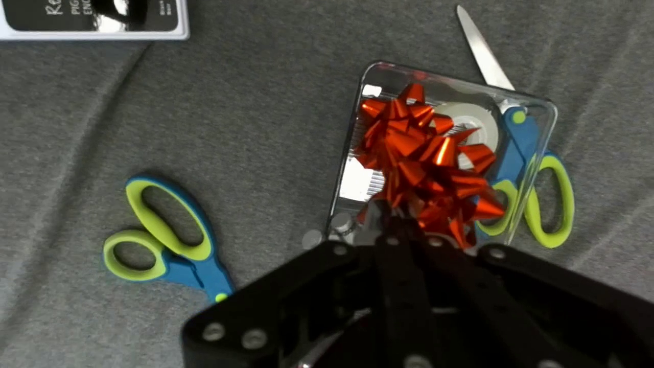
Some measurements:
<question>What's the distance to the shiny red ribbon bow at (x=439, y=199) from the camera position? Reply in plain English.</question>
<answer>15.8 cm.</answer>
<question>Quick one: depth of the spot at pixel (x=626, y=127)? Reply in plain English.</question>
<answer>30.8 cm, roughly.</answer>
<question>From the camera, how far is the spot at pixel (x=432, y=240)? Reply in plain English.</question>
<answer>Close to 12.8 cm.</answer>
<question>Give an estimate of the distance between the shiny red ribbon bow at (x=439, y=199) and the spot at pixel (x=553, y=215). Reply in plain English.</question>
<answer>Estimated: 21.8 cm.</answer>
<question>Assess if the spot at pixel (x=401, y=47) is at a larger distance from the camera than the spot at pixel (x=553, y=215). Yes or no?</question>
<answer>No.</answer>
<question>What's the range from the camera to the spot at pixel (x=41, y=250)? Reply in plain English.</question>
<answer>27.9 cm or so.</answer>
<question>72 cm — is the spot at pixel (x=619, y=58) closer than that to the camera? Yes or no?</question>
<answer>Yes.</answer>
